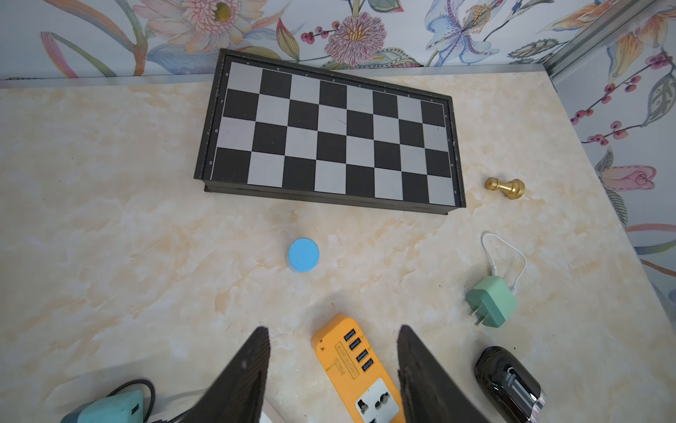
Prompt: Estimate how much forward motion is left before the fingertips draw level with the green charger near <491, 298>. Use centimetres. Digits only.
Response: 14.7

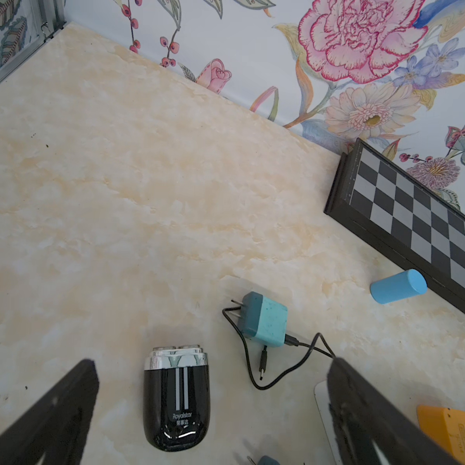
Prompt: Estimate how much forward motion is left before the fingertips draw level with the orange power strip. Use centimetres. Digits only.
Response: 9.5

